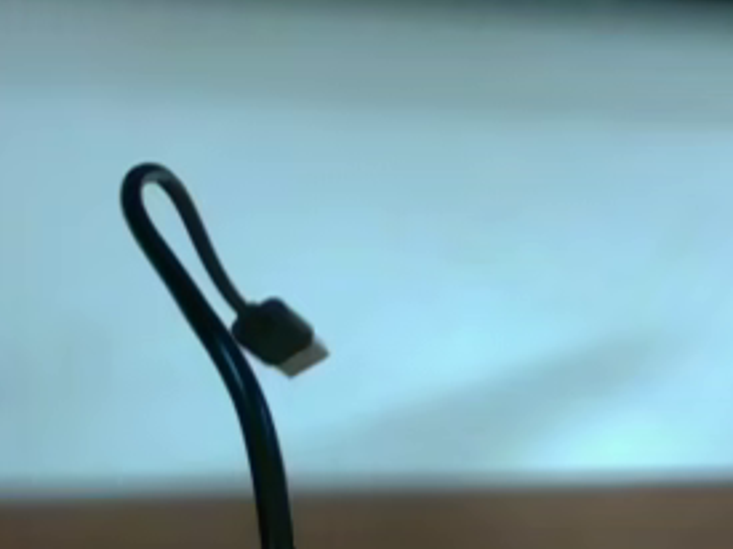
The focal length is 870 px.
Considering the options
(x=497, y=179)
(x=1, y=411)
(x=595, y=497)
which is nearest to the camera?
(x=497, y=179)

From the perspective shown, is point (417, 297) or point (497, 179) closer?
point (497, 179)

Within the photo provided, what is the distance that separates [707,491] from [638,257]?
0.339 meters

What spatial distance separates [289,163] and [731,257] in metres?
0.306

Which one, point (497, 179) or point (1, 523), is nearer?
point (497, 179)

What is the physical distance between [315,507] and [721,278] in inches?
13.82

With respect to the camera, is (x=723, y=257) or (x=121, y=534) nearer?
(x=723, y=257)

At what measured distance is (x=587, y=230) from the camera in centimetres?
54.3

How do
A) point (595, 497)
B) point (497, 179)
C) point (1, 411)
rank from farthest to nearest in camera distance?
point (595, 497) > point (1, 411) > point (497, 179)

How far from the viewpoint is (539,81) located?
0.467 metres

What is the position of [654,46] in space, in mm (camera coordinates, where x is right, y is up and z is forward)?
(146, 116, 467)

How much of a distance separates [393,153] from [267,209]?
76 millimetres

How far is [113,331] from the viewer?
526mm

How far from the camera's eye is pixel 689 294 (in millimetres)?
603

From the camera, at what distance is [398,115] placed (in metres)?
0.462

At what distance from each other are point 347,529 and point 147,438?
19.1 centimetres

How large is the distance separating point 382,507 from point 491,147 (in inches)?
13.93

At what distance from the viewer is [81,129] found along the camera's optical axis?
430mm

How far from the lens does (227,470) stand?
25.43 inches

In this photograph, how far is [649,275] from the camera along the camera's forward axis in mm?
582

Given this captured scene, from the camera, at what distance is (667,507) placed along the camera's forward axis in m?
0.779

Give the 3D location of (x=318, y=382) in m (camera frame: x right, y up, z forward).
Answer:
(-0.034, -0.075, 0.594)

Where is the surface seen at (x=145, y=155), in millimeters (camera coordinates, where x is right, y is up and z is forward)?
(-115, 61, 447)
